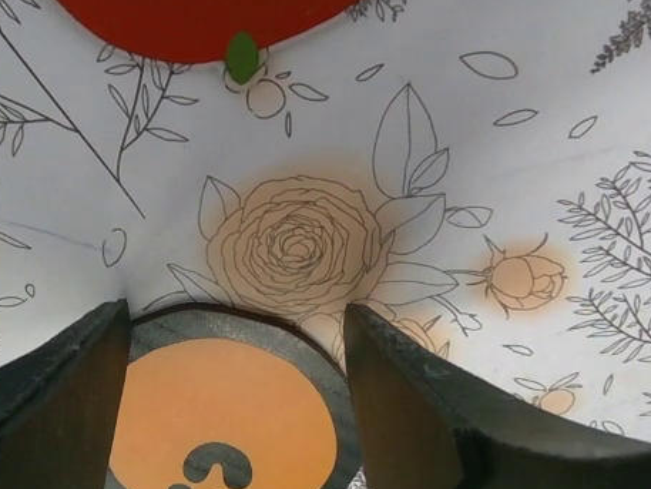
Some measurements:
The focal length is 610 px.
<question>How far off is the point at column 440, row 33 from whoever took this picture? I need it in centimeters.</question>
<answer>It's about 12.5 centimeters away.</answer>
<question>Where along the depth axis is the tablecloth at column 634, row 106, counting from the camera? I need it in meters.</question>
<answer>It's roughly 0.138 meters from the lens.</answer>
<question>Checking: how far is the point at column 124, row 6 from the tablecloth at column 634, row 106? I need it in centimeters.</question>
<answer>My estimate is 10.7 centimeters.</answer>
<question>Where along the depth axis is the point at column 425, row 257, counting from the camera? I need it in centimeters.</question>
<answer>That's 15.1 centimeters.</answer>
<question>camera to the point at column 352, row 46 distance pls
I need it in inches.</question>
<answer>It's roughly 4.9 inches from the lens.</answer>
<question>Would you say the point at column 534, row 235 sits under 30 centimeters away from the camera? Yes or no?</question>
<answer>Yes</answer>
